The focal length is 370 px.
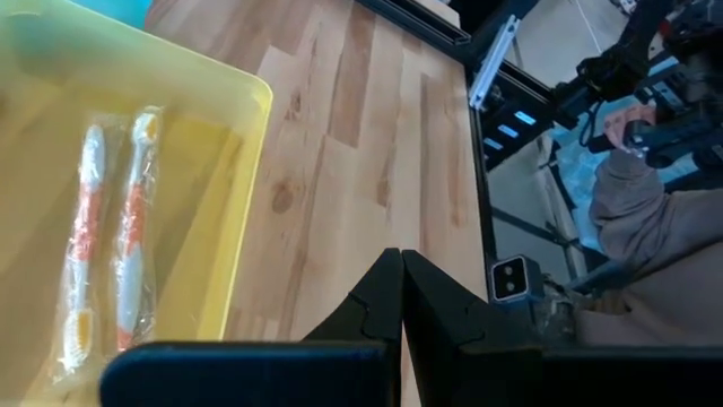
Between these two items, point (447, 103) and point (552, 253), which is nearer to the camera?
point (447, 103)

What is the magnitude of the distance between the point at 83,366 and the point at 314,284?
165 millimetres

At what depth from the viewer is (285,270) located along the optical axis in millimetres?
313

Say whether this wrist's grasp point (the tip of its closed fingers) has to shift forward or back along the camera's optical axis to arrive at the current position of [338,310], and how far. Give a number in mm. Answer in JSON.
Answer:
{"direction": "back", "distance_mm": 42}

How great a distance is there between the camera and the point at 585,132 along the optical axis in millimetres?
766

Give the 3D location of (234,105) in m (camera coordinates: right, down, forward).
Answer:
(-0.117, -0.091, 0.329)

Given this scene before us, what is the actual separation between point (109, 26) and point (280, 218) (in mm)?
196

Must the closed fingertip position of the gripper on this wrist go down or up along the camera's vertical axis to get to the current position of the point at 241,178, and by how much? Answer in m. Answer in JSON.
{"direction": "up", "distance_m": 0.044}

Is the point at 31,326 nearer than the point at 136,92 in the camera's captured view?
Yes

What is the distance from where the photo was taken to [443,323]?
63 mm

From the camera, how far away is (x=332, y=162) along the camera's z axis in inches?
15.74

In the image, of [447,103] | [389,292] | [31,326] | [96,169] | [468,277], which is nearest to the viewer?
[389,292]

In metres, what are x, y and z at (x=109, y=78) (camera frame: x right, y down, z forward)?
(-0.214, -0.108, 0.304)

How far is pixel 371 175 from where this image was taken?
41.9cm

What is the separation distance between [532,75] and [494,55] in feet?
0.663

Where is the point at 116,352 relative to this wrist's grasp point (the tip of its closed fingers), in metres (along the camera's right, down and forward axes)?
(-0.161, 0.070, 0.112)

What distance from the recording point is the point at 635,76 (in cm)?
63.5

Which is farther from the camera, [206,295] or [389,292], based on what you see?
[206,295]

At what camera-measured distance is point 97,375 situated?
8.32 inches

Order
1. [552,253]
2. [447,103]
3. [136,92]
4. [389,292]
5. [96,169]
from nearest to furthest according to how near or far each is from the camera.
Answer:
[389,292], [96,169], [136,92], [447,103], [552,253]

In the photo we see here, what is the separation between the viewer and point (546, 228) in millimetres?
2276

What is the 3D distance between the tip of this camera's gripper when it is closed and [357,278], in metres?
0.241

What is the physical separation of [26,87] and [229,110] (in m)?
0.148

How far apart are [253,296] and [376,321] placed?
0.248 metres

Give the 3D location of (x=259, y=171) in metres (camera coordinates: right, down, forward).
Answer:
(-0.100, -0.034, 0.349)

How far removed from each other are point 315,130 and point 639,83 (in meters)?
0.605

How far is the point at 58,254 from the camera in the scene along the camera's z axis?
0.784 ft
